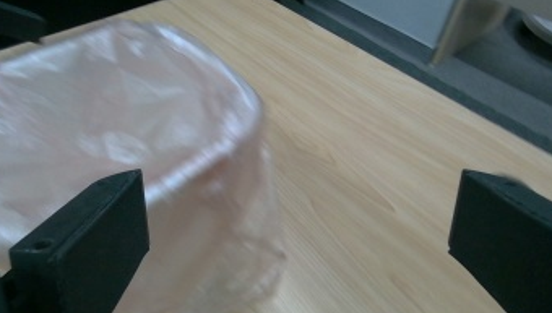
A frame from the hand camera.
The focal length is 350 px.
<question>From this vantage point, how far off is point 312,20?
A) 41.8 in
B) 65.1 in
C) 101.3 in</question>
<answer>B</answer>
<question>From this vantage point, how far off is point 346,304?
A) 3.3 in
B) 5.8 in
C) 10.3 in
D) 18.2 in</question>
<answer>C</answer>
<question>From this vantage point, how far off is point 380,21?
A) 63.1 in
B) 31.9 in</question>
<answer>A</answer>
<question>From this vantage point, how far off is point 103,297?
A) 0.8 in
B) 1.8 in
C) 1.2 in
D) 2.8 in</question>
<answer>D</answer>
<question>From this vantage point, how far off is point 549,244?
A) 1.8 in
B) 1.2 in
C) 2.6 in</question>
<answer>C</answer>
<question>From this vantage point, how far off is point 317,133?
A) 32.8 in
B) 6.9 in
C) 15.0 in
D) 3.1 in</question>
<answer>C</answer>
